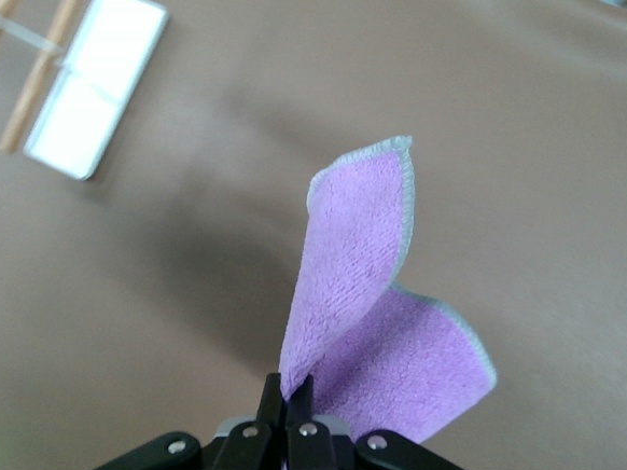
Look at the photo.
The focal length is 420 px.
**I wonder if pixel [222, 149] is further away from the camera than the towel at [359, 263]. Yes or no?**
Yes.

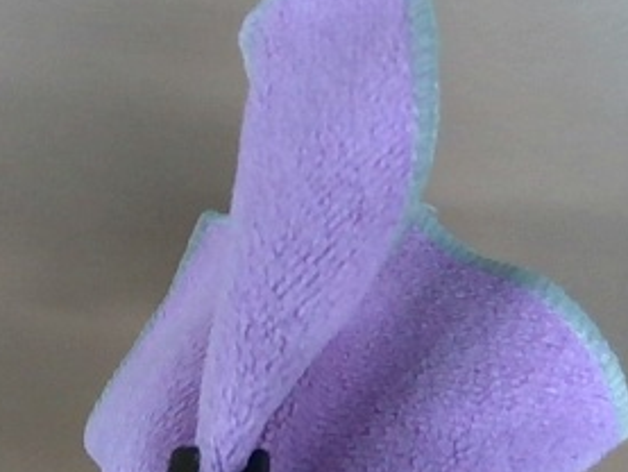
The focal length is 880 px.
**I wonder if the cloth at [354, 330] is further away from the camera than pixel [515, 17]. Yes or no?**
No.

